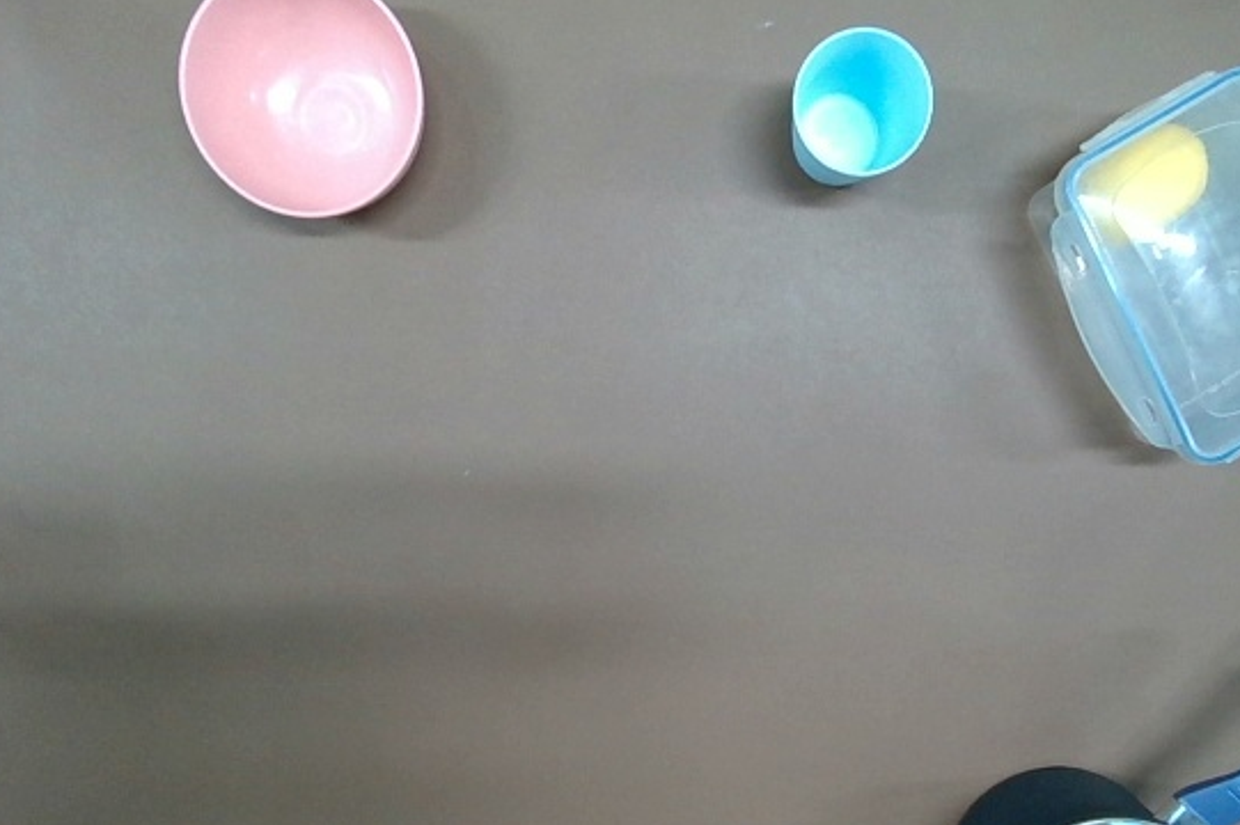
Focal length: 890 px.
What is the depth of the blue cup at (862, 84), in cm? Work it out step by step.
Physical size ≈ 8.8 cm
Endpoints: (862, 28), (862, 177)
Apparent size = 177 − 28 = 149 px
Depth = focal length × physical size ÷ apparent size = 890 × 8.8 ÷ 149 = 52.6 cm
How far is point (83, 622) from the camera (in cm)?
60.1
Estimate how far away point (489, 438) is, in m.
0.585
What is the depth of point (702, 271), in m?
0.569
